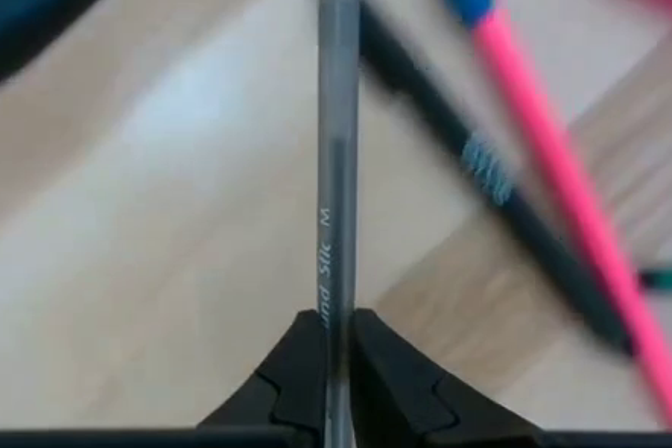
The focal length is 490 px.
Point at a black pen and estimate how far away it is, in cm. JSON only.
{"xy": [388, 61], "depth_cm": 14.0}
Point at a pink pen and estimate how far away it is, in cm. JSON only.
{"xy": [611, 263], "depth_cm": 14.3}
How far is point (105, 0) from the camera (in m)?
0.141
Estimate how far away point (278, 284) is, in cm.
14.6
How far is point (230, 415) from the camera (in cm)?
6.3
